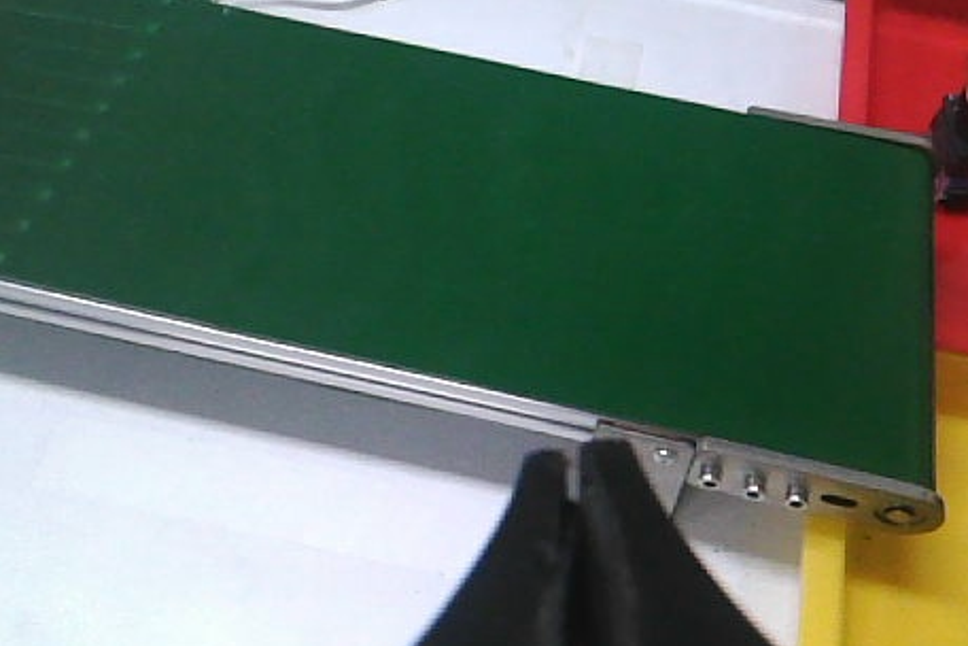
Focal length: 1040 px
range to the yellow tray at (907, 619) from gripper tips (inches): 12
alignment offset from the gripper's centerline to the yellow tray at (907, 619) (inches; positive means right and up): 5, -7
